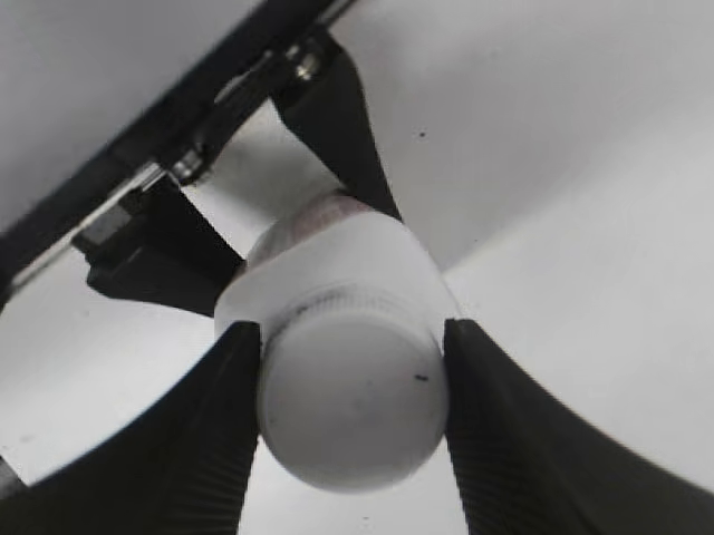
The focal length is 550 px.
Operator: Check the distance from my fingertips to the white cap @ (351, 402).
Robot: 1.3 centimeters
